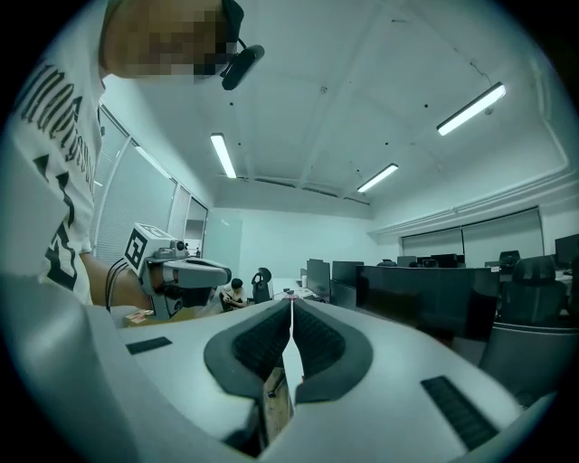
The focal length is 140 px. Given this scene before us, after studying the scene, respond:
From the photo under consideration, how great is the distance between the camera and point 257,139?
8.540ft

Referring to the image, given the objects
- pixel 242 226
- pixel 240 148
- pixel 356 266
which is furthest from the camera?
pixel 242 226

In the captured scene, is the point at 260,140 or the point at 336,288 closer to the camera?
the point at 336,288

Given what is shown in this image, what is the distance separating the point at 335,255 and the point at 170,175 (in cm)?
414.8

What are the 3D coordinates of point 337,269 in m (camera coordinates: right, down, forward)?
(0.551, 0.451, 1.542)

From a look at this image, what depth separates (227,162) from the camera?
2177mm

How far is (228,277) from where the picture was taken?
193 mm

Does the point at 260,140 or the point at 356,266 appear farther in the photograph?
the point at 260,140

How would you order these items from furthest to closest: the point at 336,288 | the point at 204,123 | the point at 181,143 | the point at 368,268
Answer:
1. the point at 204,123
2. the point at 181,143
3. the point at 336,288
4. the point at 368,268

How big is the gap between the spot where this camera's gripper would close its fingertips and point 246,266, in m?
3.542

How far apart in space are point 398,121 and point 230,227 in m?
4.336

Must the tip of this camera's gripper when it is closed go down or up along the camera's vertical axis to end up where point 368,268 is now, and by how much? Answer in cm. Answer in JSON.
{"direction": "down", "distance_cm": 13.0}

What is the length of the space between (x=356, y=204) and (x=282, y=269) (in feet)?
10.744

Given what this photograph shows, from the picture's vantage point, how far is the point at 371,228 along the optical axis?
4269mm

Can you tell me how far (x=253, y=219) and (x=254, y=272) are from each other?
1417mm

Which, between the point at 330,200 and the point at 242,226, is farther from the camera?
the point at 330,200

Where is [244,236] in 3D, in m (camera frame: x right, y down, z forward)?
(-1.230, 0.143, 3.480)

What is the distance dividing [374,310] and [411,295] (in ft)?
0.716

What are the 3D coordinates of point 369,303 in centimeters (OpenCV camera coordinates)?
(38.6, 35.8, 57.5)

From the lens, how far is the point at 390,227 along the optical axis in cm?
329.3

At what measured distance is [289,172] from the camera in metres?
3.717

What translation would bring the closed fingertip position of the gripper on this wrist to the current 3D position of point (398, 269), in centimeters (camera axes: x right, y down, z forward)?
(42.5, 9.6, 33.7)

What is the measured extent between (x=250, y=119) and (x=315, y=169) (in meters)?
2.034

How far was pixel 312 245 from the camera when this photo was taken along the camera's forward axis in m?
3.748

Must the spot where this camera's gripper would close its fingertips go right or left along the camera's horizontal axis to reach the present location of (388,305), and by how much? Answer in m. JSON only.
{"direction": "right", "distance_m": 0.417}

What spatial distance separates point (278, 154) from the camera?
3.027 m

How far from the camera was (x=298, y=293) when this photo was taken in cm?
175.8
